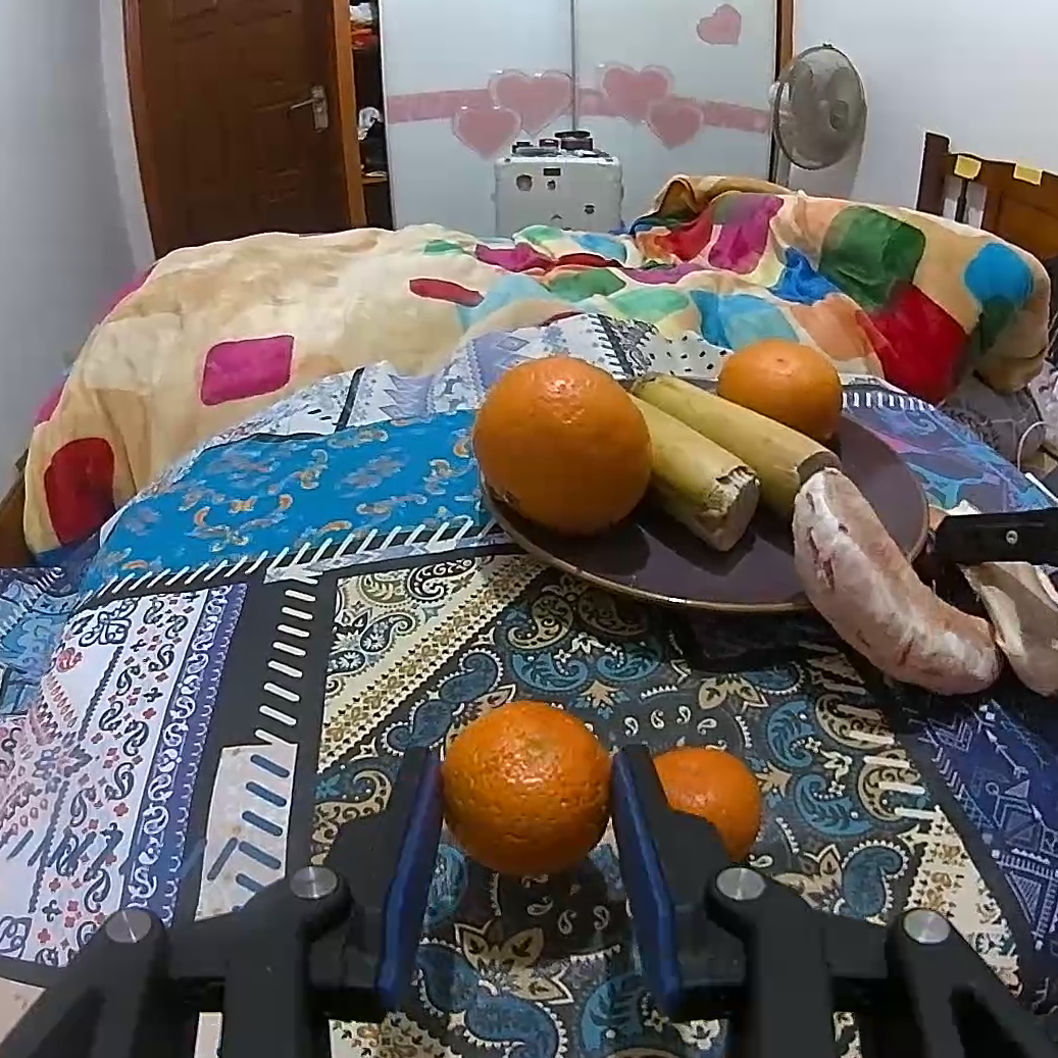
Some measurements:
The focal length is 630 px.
Could you tell me whether the mandarin at [558, 438] would fit into a gap 42 millimetres wide? Yes or no? -> No.
The brown plate is how far from the camera? I need it in millimeters. Digits only. -> 226
I'd like the distance from the camera to the mandarin at [558, 438]. I need it in millimeters. Digits only. -> 196
Please determine how far apart the colourful blanket at [915, 300] and the brown plate at [649, 558] are. I need it in millimeters. Digits only. -> 640
